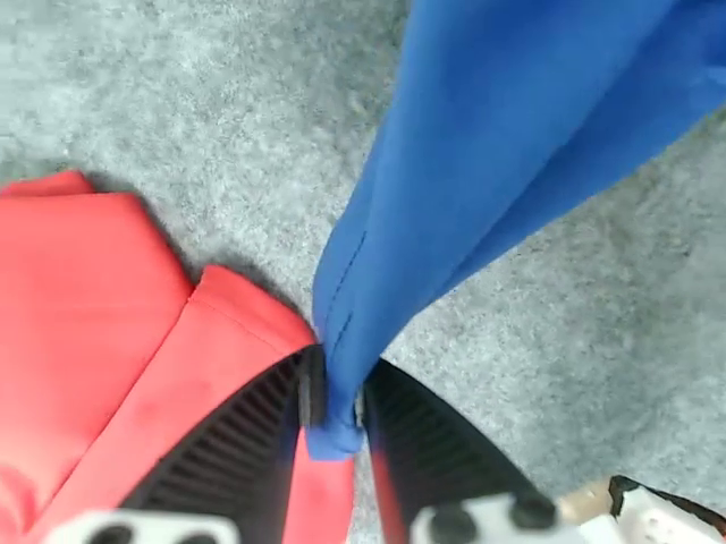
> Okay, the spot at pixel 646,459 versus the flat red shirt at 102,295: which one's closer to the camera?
flat red shirt at 102,295
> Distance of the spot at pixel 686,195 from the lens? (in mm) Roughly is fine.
199
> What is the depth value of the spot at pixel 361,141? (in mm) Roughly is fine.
194
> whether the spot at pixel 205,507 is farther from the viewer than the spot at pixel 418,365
No.
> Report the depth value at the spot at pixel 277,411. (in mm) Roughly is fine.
107
